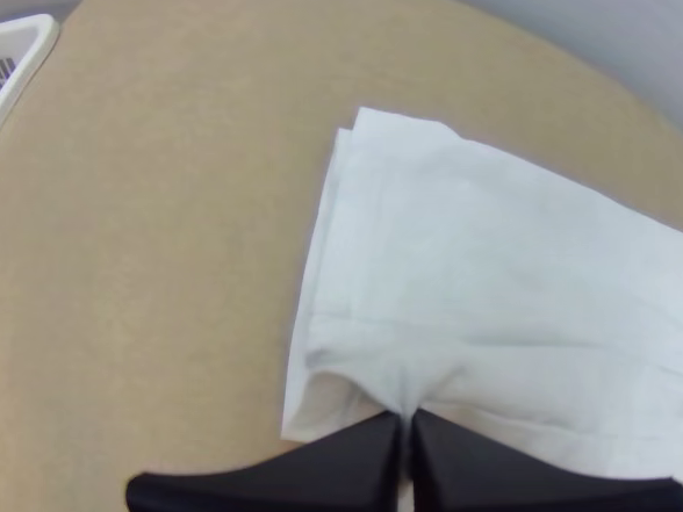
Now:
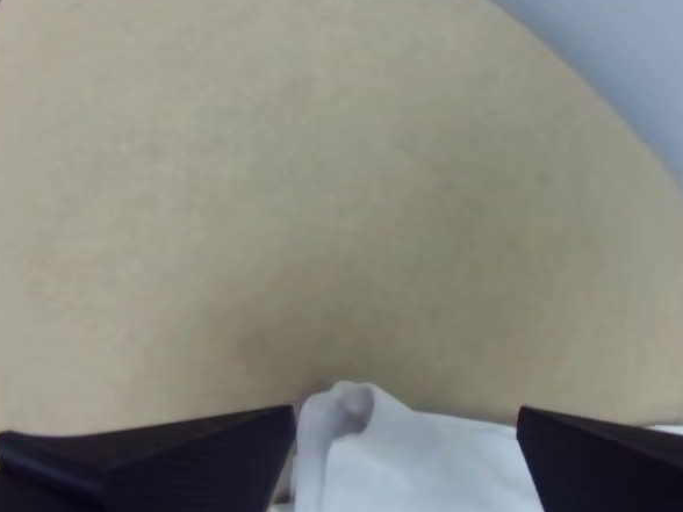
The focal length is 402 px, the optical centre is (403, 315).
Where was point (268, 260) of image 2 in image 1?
[272, 126]
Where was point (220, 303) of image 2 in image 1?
[242, 152]
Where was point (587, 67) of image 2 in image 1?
[481, 4]
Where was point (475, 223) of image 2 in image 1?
[408, 94]
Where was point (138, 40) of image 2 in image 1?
[171, 40]
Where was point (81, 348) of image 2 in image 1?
[147, 194]
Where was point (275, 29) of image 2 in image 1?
[255, 21]
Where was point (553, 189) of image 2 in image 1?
[466, 72]
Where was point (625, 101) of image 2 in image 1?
[521, 19]
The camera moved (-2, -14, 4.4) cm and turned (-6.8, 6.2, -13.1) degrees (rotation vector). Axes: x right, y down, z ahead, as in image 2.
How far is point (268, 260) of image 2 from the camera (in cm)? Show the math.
Same point in image 1: (272, 126)
Lens distortion: too large to triangulate
Estimated depth ≈ 15.3 cm
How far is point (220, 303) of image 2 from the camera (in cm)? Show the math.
Same point in image 1: (242, 152)
Lens distortion: too large to triangulate
Estimated depth ≈ 14.5 cm
